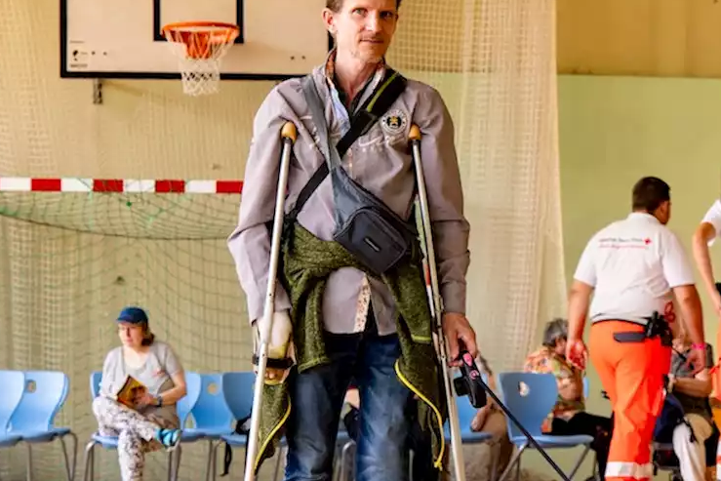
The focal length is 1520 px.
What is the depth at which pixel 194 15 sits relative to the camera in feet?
32.2

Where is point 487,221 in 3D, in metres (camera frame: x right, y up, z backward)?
(0.83, 0.12, -9.92)

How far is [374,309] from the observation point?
12.1ft

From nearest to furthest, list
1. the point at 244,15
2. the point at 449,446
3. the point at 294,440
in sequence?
1. the point at 294,440
2. the point at 449,446
3. the point at 244,15

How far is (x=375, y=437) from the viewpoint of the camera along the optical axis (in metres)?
3.68

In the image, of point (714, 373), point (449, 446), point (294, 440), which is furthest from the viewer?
point (714, 373)

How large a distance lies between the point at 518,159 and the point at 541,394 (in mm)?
1806

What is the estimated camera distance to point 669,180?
428 inches

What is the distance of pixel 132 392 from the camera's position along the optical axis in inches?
337

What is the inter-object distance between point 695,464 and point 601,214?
3.03 metres

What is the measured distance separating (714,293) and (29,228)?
17.1 ft

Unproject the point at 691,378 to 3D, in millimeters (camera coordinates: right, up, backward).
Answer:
(1829, -760, -8316)

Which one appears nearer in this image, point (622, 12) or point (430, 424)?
point (430, 424)

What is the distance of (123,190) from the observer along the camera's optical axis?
9671 mm

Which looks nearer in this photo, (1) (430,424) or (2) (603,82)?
(1) (430,424)

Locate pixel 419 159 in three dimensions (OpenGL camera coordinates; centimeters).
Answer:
(15, 20, -379)

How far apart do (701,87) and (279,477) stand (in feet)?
13.6

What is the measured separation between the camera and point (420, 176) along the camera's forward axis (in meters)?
3.78

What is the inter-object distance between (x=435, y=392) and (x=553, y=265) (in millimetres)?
6106

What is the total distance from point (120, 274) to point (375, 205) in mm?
7107

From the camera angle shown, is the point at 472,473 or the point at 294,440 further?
the point at 472,473

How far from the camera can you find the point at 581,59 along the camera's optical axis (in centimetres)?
1103

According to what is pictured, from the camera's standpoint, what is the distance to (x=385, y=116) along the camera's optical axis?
3768 mm
